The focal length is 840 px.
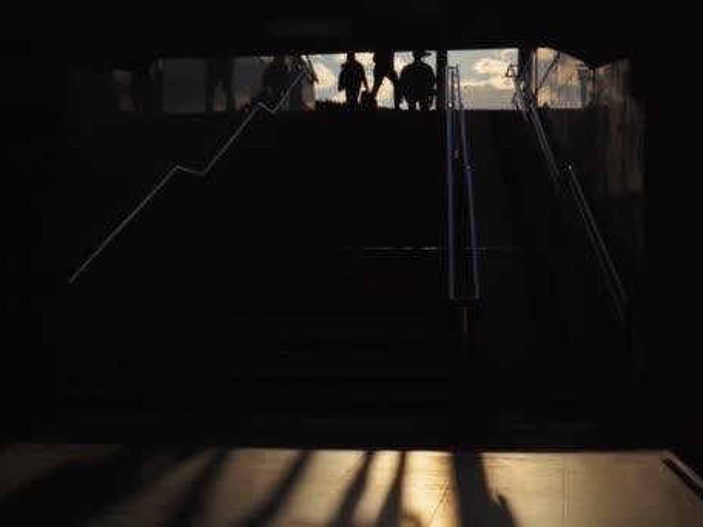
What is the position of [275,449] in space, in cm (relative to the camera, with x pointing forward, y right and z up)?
(464, -42, -103)

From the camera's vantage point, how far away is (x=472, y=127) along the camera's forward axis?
36.6 feet

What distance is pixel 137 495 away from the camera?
3.75 m

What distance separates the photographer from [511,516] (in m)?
3.48

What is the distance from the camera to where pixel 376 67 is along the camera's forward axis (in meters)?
12.1

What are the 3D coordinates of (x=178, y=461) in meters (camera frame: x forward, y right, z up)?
(4.34, -0.90, -1.02)

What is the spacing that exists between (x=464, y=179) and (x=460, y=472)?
4157 millimetres

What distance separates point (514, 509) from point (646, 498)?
2.14 feet

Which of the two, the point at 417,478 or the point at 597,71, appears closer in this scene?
the point at 417,478

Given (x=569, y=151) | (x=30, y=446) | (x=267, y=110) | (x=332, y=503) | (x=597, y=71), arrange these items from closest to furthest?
(x=332, y=503) → (x=30, y=446) → (x=597, y=71) → (x=569, y=151) → (x=267, y=110)

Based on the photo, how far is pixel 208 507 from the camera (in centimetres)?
357

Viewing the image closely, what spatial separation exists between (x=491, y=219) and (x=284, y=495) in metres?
5.27

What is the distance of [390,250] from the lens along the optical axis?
7.50 m

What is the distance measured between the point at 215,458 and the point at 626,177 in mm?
4105

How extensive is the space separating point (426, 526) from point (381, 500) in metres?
0.38

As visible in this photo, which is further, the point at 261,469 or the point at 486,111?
the point at 486,111

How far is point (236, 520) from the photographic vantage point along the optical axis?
134 inches

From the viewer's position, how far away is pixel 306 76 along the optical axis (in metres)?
16.4

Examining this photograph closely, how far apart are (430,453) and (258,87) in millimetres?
10514

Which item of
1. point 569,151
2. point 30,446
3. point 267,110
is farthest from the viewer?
point 267,110

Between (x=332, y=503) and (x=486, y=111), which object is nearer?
(x=332, y=503)

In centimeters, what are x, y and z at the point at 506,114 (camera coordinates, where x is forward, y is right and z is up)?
(1173, 218, 209)

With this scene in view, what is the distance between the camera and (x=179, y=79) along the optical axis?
10407 mm
